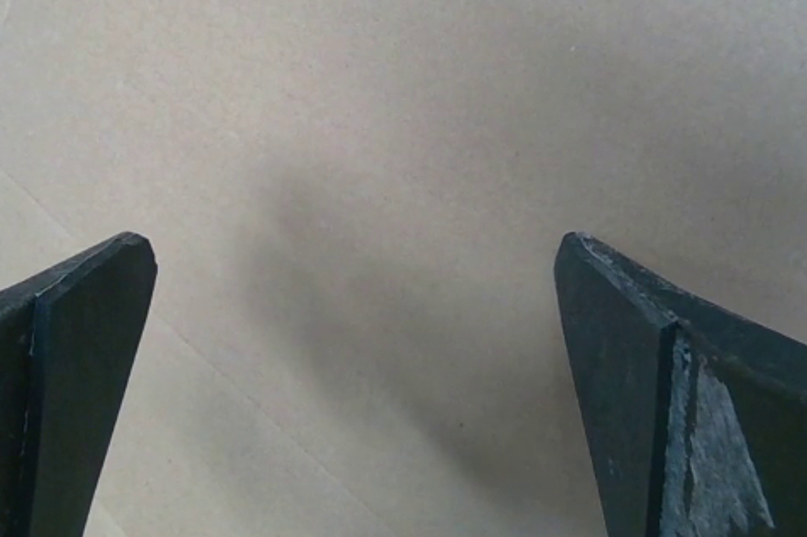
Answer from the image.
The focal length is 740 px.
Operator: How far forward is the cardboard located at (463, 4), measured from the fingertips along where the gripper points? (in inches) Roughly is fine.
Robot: 2 inches.
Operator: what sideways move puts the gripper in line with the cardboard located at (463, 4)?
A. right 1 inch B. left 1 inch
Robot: A
